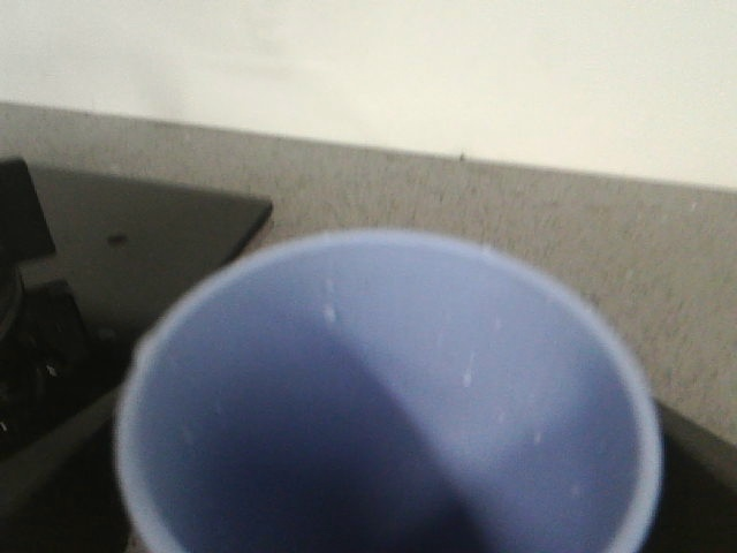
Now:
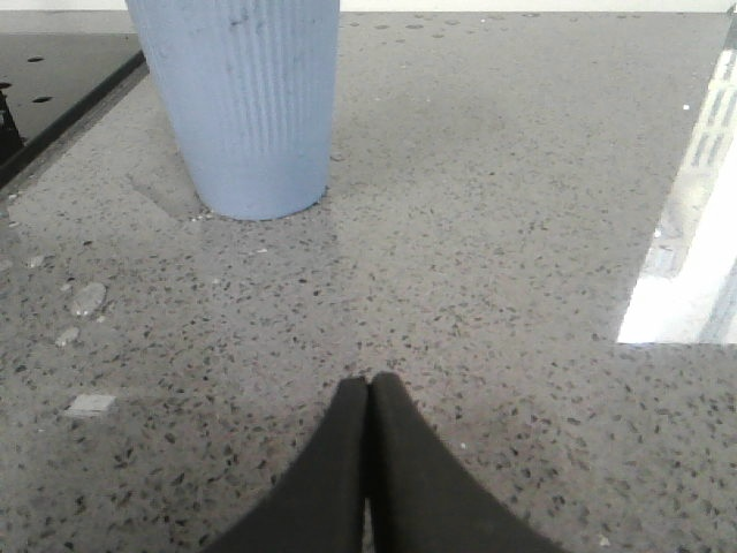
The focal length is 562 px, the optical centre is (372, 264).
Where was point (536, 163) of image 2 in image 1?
out of view
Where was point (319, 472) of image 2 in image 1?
on the gripper
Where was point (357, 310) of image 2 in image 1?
out of view
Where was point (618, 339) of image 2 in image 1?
out of view
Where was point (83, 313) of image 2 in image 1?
out of view
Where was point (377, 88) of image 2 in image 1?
hidden
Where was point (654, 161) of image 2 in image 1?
out of view
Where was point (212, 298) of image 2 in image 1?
out of view
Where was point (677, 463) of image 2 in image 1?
out of view
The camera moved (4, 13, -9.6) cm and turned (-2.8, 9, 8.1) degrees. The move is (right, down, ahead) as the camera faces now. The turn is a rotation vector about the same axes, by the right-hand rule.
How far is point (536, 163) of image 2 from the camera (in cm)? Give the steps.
Same point in image 1: out of view, so can't triangulate
Estimated depth ≈ 27.4 cm
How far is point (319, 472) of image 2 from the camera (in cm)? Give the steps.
Same point in image 1: it moves with the camera, so can't triangulate
Estimated depth ≈ 7.8 cm
